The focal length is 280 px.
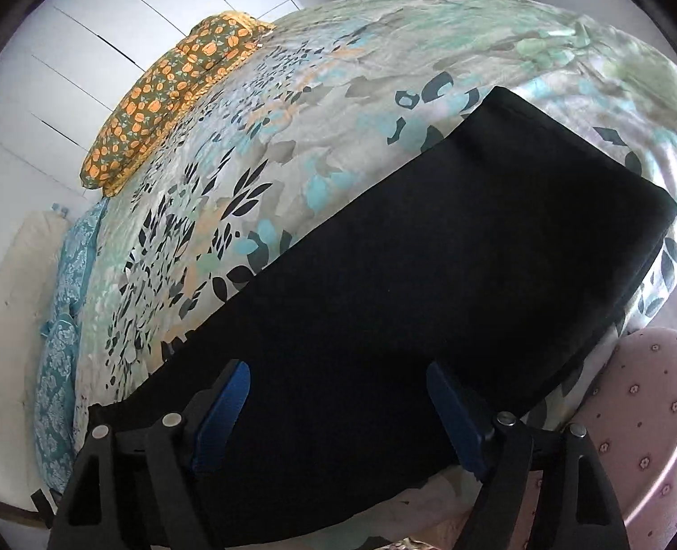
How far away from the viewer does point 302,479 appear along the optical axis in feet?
0.409

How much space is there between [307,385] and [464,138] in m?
0.180

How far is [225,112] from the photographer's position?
19.74 inches

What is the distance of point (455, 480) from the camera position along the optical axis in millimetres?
100

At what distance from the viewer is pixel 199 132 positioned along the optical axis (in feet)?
1.783

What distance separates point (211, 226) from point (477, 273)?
0.299 m

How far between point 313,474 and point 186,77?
117.3cm

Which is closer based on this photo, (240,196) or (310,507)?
(310,507)

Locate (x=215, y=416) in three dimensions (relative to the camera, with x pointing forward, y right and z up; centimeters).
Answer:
(7.1, -3.8, -4.3)

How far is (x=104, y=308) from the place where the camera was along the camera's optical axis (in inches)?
20.18

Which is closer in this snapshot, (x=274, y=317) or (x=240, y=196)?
(x=274, y=317)

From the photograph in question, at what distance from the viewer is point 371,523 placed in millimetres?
106

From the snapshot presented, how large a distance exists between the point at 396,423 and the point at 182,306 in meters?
0.255

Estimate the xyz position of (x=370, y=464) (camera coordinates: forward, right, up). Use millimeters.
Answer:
(114, 16, -94)

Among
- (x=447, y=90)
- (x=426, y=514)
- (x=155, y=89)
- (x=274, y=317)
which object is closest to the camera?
(x=426, y=514)

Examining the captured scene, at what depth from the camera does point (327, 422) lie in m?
0.132

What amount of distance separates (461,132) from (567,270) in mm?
110

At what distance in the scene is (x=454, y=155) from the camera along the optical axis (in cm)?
15.0

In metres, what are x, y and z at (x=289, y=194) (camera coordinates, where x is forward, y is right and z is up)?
(0.240, -0.043, 0.072)

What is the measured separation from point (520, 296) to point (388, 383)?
7.5 centimetres

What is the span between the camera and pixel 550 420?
0.088 m

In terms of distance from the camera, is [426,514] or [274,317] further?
[274,317]

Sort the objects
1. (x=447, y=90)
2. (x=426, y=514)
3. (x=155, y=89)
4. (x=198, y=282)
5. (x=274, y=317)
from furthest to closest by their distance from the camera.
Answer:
(x=155, y=89) → (x=198, y=282) → (x=447, y=90) → (x=274, y=317) → (x=426, y=514)
